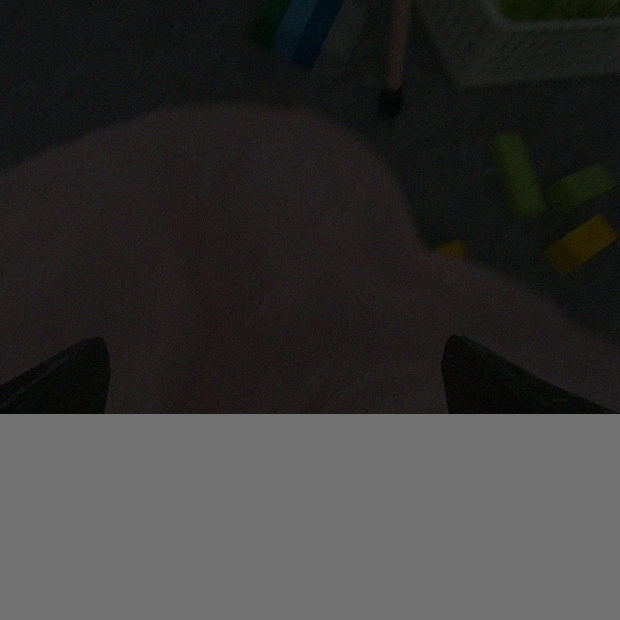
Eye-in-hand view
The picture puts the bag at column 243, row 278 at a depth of 301 millimeters.
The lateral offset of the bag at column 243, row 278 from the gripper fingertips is 18 millimeters left.
